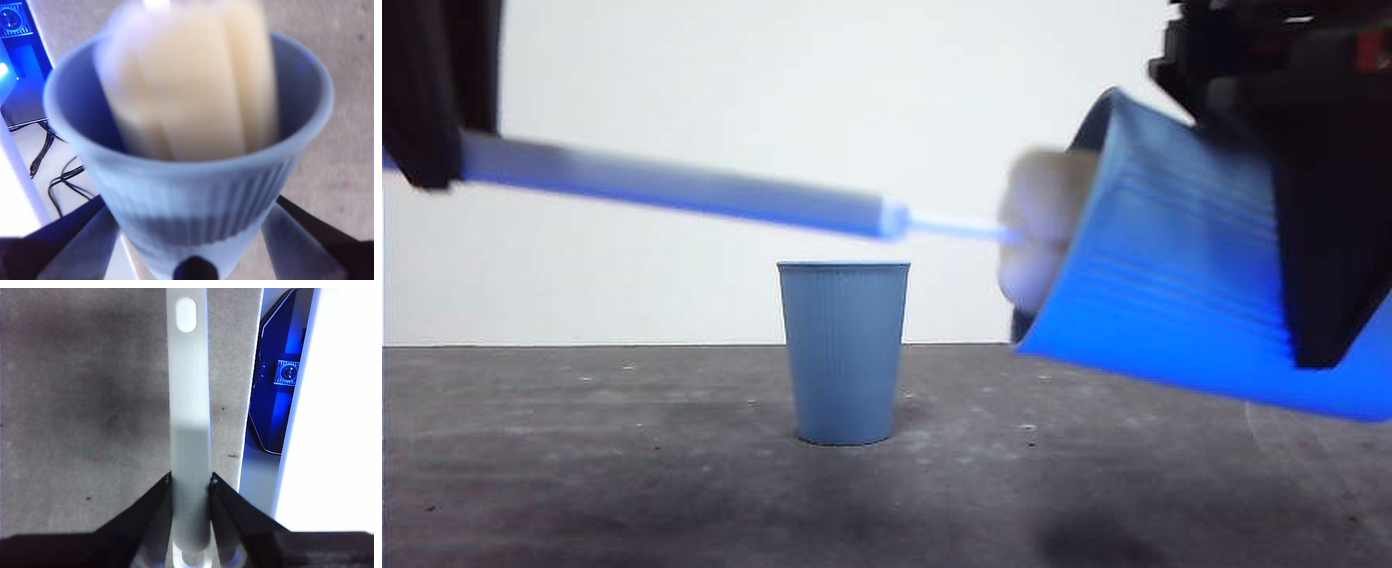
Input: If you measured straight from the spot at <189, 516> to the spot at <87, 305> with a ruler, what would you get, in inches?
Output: 9.1 inches
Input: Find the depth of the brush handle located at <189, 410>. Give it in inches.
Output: 4.5 inches
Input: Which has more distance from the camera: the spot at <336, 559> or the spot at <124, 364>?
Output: The spot at <124, 364>
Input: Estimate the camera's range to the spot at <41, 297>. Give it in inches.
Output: 10.2 inches
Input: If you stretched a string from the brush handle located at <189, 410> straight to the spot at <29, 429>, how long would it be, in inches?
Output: 9.4 inches
